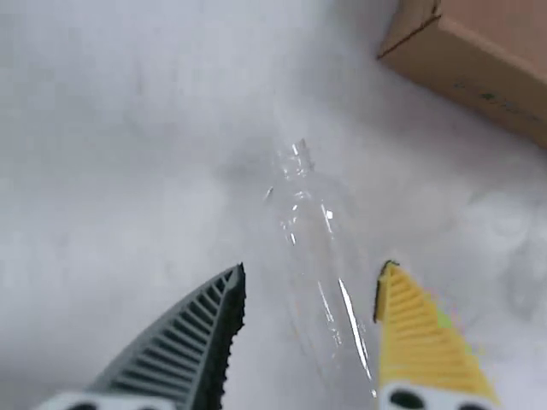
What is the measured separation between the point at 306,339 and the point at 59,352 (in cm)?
11.8

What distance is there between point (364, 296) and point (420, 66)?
11.1 cm

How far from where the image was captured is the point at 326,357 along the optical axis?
0.20 m

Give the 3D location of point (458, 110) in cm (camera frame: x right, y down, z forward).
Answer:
(8.9, -4.7, 18.8)

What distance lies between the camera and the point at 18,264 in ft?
0.58

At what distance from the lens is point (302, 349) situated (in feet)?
0.64

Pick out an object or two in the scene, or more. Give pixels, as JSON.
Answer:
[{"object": "clear bottle", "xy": [312, 221]}]

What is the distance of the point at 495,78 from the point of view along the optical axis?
0.498 feet

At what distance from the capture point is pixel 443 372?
0.272 feet

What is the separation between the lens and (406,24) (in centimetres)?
15.5

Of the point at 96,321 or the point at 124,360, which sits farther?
the point at 96,321

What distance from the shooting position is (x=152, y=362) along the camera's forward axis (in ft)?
0.28

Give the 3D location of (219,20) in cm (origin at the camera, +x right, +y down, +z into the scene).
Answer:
(-2.5, -8.3, 17.3)

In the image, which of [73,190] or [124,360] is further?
[73,190]

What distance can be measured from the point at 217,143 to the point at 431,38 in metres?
0.10

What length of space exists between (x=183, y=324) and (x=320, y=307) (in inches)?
4.26

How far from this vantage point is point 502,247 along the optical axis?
19.8cm

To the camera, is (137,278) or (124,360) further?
(137,278)
